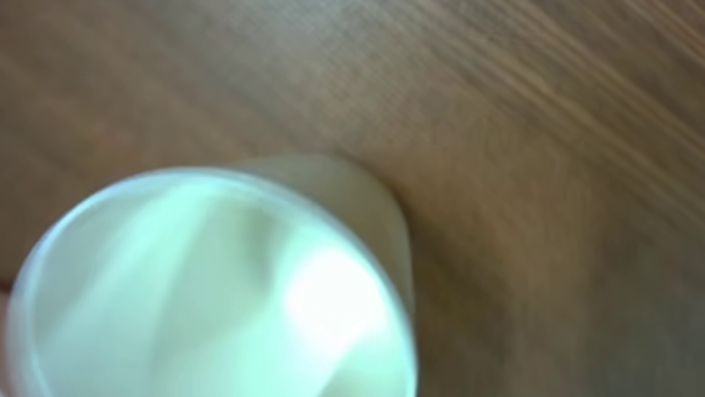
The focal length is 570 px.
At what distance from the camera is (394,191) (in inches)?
7.51

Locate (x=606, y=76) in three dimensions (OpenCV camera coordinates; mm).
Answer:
(78, -38, 169)

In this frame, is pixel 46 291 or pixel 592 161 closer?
pixel 46 291

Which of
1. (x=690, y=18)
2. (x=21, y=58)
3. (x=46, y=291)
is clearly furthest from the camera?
(x=21, y=58)

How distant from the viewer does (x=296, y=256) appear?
0.656 feet

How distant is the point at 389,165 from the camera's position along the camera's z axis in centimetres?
18.9

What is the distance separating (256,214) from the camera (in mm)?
200

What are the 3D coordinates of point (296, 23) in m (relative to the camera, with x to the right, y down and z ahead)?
(-0.017, -0.055, 0.186)

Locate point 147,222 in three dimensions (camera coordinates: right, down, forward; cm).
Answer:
(-5.0, 0.6, 15.0)

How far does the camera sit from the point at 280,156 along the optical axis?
195mm

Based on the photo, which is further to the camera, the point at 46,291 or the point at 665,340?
the point at 665,340

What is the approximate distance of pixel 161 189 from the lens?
0.446 ft

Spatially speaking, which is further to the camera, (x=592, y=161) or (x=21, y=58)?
(x=21, y=58)

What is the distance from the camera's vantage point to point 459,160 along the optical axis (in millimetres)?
184

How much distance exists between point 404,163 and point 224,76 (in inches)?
2.56

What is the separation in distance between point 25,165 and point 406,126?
0.137 meters

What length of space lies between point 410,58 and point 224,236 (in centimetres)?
8.3

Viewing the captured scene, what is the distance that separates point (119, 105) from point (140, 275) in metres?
0.076

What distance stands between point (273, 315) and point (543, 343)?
0.310ft

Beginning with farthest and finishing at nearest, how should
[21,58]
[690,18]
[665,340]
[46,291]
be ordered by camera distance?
[21,58] → [665,340] → [690,18] → [46,291]

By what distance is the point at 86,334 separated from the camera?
0.445 ft

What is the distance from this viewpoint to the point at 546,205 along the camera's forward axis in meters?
0.180

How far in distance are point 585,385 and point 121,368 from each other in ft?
0.486
